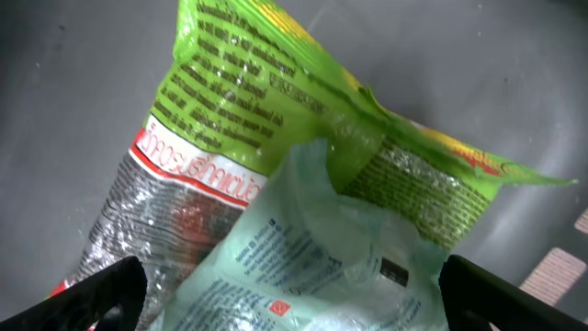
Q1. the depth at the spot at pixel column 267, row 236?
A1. About 84 millimetres.

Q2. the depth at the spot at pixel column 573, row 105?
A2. About 124 millimetres.

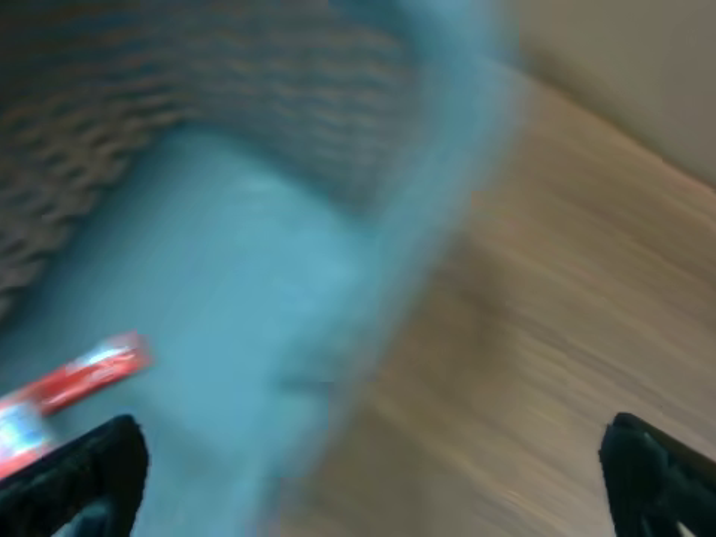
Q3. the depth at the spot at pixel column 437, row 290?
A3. About 458 millimetres.

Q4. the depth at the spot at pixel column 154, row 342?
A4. About 410 millimetres.

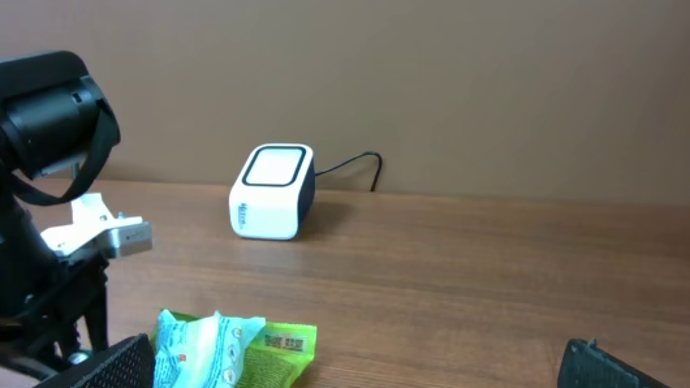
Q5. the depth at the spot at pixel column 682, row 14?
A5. About 464 millimetres.

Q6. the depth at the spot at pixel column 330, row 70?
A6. About 590 millimetres.

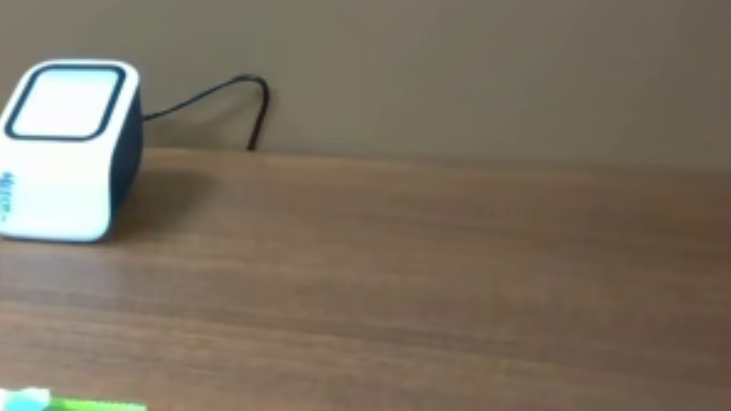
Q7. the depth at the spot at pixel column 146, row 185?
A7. About 577 millimetres.

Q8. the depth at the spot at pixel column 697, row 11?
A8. About 577 millimetres.

